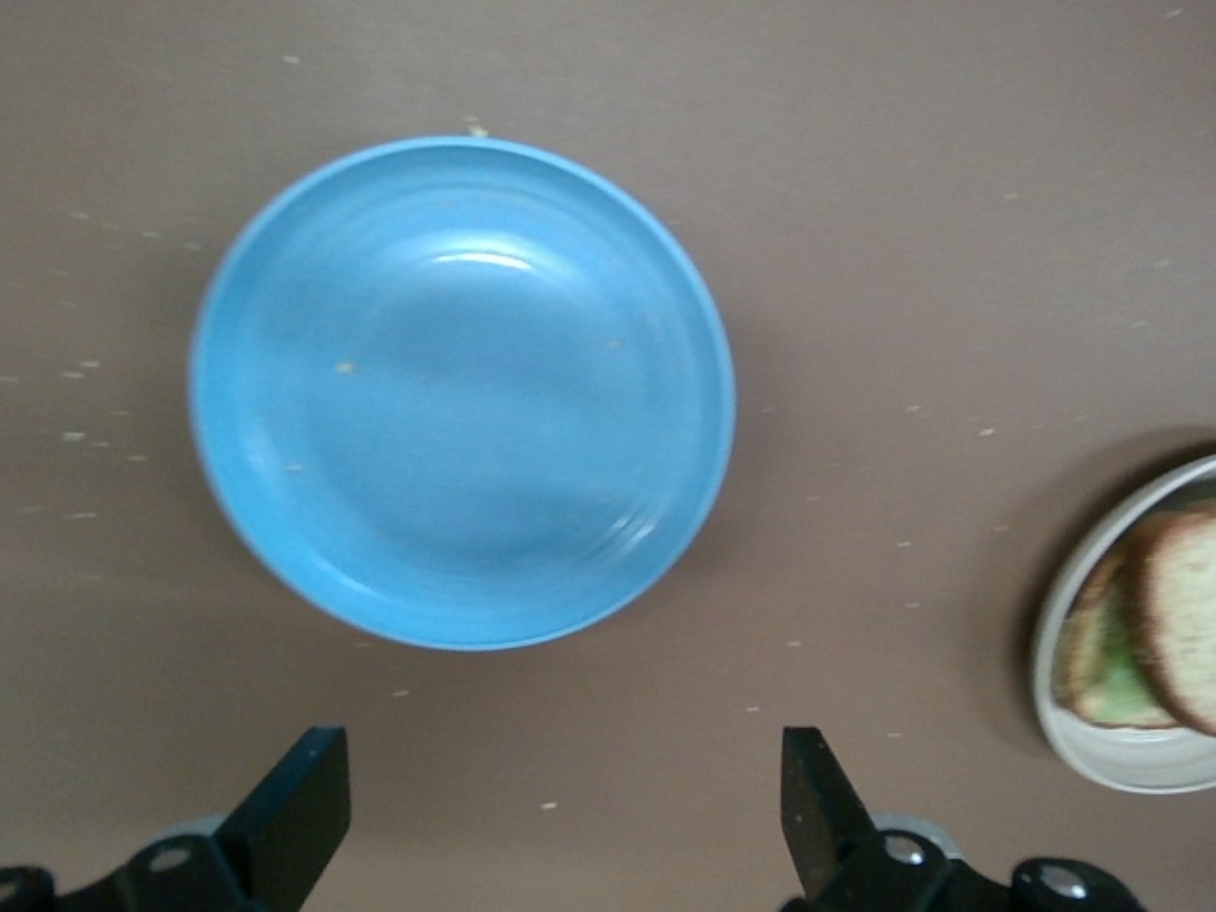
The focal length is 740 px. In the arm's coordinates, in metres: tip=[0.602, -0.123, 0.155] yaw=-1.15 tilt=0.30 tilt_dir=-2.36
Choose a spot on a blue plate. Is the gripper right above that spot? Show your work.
Blue plate: pixel (460, 390)
Spot straight below the gripper: (549, 483)
Error right in the image ≈ -0.032 m
Error up in the image ≈ 0.041 m
Image right, in the arm's axes = (cos(yaw), sin(yaw)) = (cos(-1.15), sin(-1.15)) = (0.408, -0.913)
Image up, in the arm's axes = (-sin(yaw), cos(yaw)) = (0.913, 0.408)
Move = error right × image right + error up × image up = -0.032 × (0.408, -0.913) + 0.041 × (0.913, 0.408) = (0.024, 0.046) m
Target = tip + move = (0.602, -0.123) + (0.024, 0.046) = (0.626, -0.077) m
Length of the move = √(0.024² + 0.046²) = 0.052 m
Lined up (within 0.02 m)? 0.052 ≥ 0.02, so no
